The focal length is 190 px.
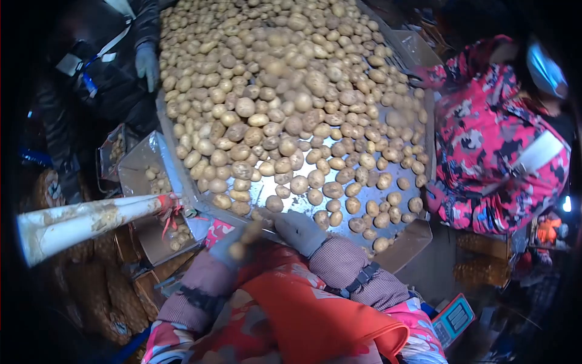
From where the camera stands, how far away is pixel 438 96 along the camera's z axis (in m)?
0.59

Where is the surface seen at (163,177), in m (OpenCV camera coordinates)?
(-0.593, -0.020, 0.628)

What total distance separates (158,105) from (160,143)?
134 millimetres

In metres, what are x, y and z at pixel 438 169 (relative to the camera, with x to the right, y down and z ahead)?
(0.503, -0.046, 0.558)

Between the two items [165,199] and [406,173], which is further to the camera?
[406,173]

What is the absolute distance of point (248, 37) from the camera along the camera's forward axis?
1.482 ft

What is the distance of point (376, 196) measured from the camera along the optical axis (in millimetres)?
587

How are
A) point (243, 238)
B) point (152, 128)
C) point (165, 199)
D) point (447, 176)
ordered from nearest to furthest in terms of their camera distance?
point (165, 199) → point (243, 238) → point (447, 176) → point (152, 128)

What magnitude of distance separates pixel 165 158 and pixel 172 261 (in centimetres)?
71.8

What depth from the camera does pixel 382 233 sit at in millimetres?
571

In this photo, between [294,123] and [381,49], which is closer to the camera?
[294,123]

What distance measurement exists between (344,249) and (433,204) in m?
0.38

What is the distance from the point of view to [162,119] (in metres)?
0.45

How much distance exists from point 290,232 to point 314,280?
119 millimetres

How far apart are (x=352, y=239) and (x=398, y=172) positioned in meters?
0.28

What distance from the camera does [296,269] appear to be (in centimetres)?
37.7

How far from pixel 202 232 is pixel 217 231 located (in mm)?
56

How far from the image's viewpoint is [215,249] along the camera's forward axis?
0.38 m

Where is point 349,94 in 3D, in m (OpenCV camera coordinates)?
(0.138, -0.260, 0.501)

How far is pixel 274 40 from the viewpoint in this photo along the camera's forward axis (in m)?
0.48

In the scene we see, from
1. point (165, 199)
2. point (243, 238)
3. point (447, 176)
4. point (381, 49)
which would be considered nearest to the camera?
point (165, 199)

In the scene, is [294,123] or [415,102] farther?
[415,102]

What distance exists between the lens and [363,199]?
0.58 metres
